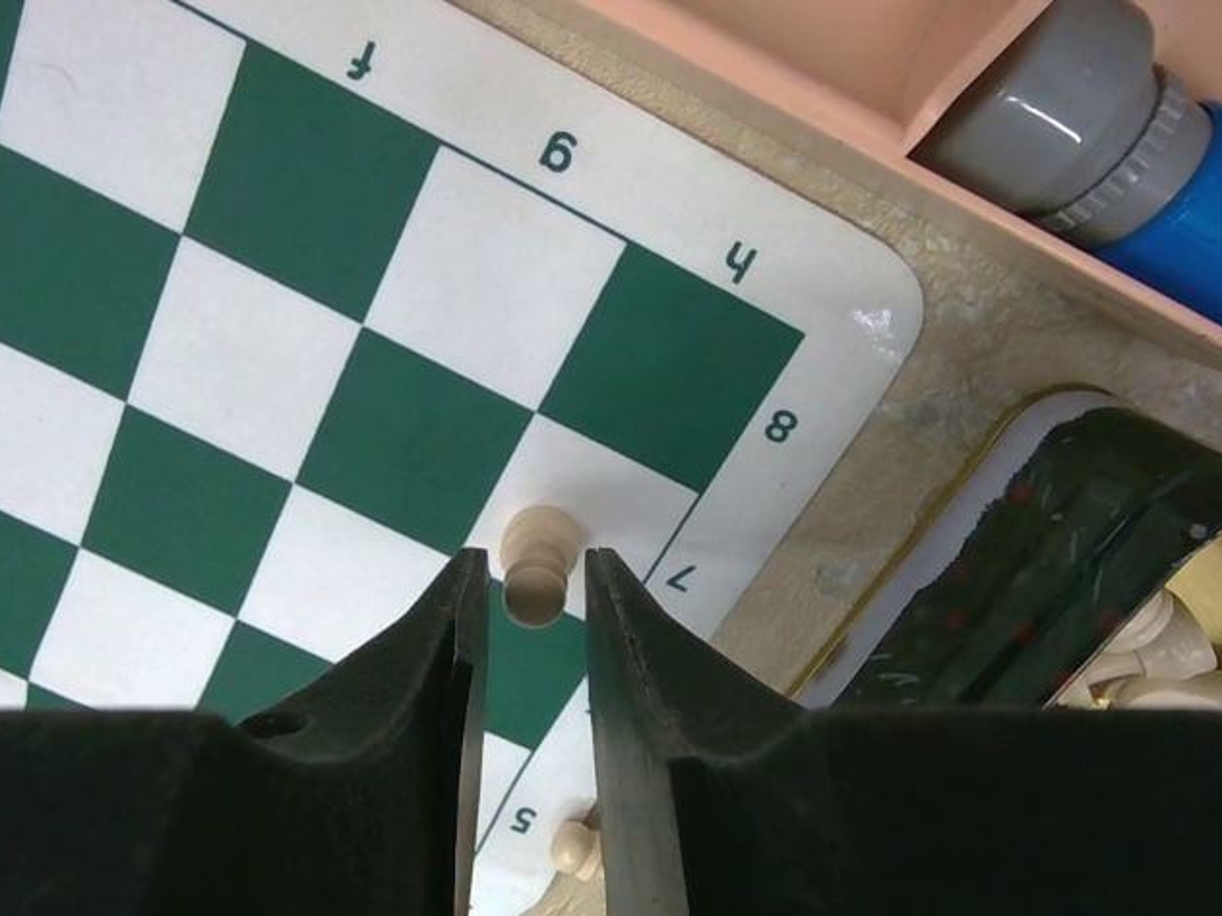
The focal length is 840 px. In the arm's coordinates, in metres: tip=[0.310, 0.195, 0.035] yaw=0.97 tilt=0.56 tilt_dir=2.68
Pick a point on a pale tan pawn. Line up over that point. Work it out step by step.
Pale tan pawn: at (543, 537)
Where the gripper would land: (541, 536)
Gap right in the image: about 0.000 m
Gap up in the image: about -0.002 m
Image right, in the arm's axes = (cos(yaw), sin(yaw)) = (cos(0.97), sin(0.97)) = (0.565, 0.825)
Image up, in the arm's axes = (-sin(yaw), cos(yaw)) = (-0.825, 0.565)
Move = gap right * image right + gap up * image up = 0.000 * (0.565, 0.825) + (-0.002) * (-0.825, 0.565) = (0.002, -0.001) m
Target = tip + move = (0.310, 0.195) + (0.002, -0.001) = (0.312, 0.194) m
Length of the move = sqrt(0.002^2 + (-0.001)^2) = 0.002 m
Lined up before moving (within 0.02 m)? 0.002 < 0.02, so yes
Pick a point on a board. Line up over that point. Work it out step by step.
Board: at (229, 289)
Where the gripper would land: (541, 536)
Gap right in the image: about -0.060 m
Gap up in the image: about 0.045 m
Image right, in the arm's axes = (cos(yaw), sin(yaw)) = (cos(0.97), sin(0.97)) = (0.565, 0.825)
Image up, in the arm's axes = (-sin(yaw), cos(yaw)) = (-0.825, 0.565)
Move = gap right * image right + gap up * image up = -0.060 * (0.565, 0.825) + 0.045 * (-0.825, 0.565) = (-0.071, -0.024) m
Target = tip + move = (0.310, 0.195) + (-0.071, -0.024) = (0.239, 0.171) m
Length of the move = sqrt((-0.071)^2 + (-0.024)^2) = 0.075 m
Lined up before moving (within 0.02 m)? 0.075 >= 0.02, so no
